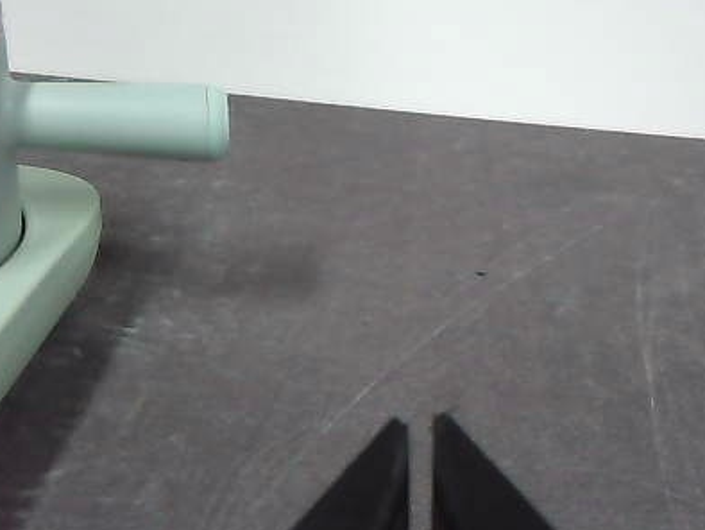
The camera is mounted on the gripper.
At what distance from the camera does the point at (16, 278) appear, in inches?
12.7 in
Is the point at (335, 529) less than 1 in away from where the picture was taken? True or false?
false
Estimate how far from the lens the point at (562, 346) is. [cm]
40.6 cm
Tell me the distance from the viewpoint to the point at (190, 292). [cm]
42.7 cm
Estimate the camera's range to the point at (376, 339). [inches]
15.7 in
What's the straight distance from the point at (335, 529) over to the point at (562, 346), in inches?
13.2 in
